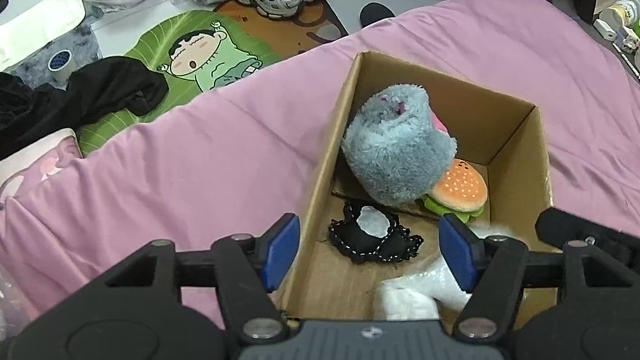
Question: Is the small dark toy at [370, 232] more than 2.6 cm wide from edge to edge? Write 1 for yes and 0 for no.
Answer: 1

Question: Which way must the small dark toy move to reach the box at [498, 132], left or right?
Answer: right

Question: How must the small dark toy at [370, 232] translate in the camera frame (left/right, up/down, forward/back) to arrive where the burger plush at [460, 192] is? Roughly is fine.
Answer: right 7 cm, up 3 cm, forward 1 cm

Question: Please say whether the grey plush at [394, 150] appears left or right of the box at [498, 132] in the photo.
Answer: left

Question: Would the gripper, opening to 10 cm, be too small for the grey plush at [394, 150]? Write 1 for yes and 0 for no.
Answer: 0

Question: To place the burger plush at [460, 192] at the box at [498, 132], would a person move it down or up in the picture?
Answer: up

